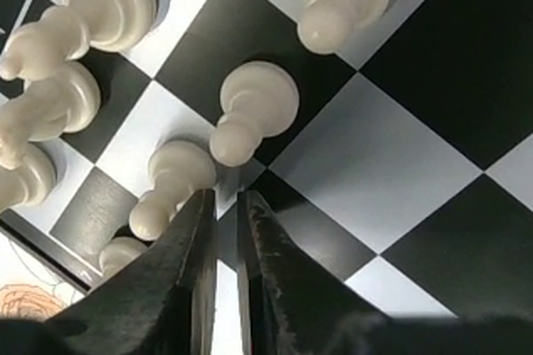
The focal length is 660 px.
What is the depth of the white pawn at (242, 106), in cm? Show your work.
Real span ≈ 1.4 cm
Edges: (222, 86), (270, 135)
Apparent span = √((270 - 222)² + (135 - 86)²) = 69 px
Depth = focal length · real span / apparent span = 660 · 1.4 / 69 = 13.4 cm
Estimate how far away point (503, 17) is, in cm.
11.3
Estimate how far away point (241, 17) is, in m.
0.129
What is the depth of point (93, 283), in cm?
9.1
